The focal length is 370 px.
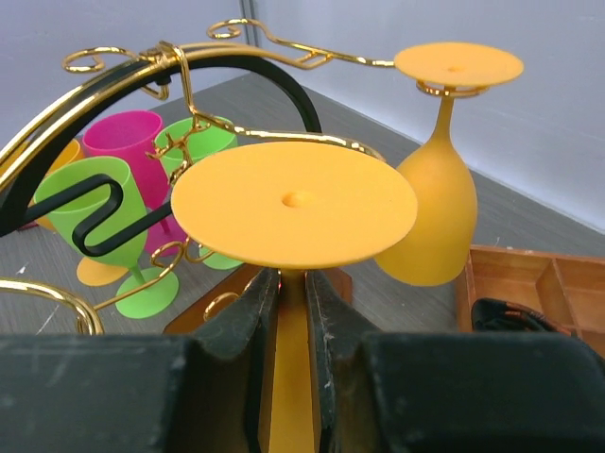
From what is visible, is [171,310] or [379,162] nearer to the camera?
[379,162]

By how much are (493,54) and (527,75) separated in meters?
0.30

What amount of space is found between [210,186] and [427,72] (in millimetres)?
165

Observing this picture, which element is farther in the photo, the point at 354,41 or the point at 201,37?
the point at 201,37

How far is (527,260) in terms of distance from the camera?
38.9cm

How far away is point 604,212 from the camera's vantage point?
0.47m

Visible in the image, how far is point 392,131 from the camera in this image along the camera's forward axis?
0.66m

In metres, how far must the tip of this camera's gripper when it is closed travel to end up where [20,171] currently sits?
0.13

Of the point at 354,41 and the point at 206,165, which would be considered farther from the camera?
the point at 354,41

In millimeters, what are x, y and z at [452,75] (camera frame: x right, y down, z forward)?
(89, -90, 213)

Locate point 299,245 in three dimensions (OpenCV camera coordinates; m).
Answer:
(0.000, 0.004, 0.099)

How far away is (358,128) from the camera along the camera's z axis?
67.8 centimetres

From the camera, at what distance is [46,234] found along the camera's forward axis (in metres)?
0.53

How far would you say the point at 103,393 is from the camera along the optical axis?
0.03 metres

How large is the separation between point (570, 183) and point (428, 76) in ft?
1.31

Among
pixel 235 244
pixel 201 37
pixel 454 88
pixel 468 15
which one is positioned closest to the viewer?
pixel 235 244

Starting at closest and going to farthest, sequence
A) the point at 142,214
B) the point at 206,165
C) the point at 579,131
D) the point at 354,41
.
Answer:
the point at 206,165 → the point at 142,214 → the point at 579,131 → the point at 354,41

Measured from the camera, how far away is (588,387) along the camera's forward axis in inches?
1.24

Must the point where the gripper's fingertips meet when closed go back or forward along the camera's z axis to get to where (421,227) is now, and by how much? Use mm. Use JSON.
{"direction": "forward", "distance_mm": 134}

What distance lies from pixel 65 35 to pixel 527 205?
2.750 feet

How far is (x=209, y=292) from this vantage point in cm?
42.1

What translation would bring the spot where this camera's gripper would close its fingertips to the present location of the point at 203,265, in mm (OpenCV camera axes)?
(-115, 26, 317)

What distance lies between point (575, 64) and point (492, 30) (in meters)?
0.11

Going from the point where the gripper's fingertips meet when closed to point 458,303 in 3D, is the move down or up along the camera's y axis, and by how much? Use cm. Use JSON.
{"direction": "down", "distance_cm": 5.8}

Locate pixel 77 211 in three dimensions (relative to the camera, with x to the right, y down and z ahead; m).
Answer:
(-0.187, -0.016, 0.314)

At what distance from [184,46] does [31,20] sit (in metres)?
0.67

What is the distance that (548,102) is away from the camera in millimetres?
462
